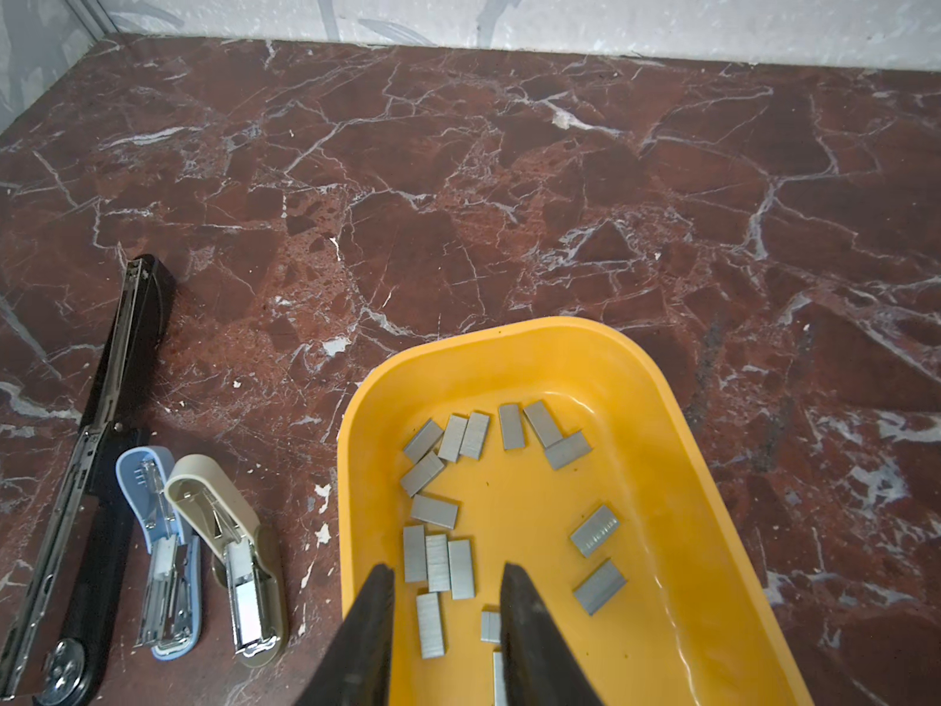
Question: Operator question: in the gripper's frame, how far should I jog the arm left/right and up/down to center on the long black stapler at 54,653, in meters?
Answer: Left by 0.217 meters, down by 0.154 meters.

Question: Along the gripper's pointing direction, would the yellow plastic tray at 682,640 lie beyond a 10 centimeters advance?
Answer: Nope.

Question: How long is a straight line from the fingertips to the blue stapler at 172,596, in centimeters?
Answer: Roughly 21.5 centimeters.

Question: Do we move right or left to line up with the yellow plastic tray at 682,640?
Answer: Right.

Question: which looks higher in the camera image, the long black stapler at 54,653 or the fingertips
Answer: The fingertips.

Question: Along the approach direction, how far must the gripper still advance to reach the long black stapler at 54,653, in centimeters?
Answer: Roughly 7.0 centimeters.

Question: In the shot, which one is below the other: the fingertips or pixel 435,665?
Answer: Pixel 435,665.

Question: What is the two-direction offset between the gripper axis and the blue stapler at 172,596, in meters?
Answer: Left by 0.151 meters, down by 0.128 meters.

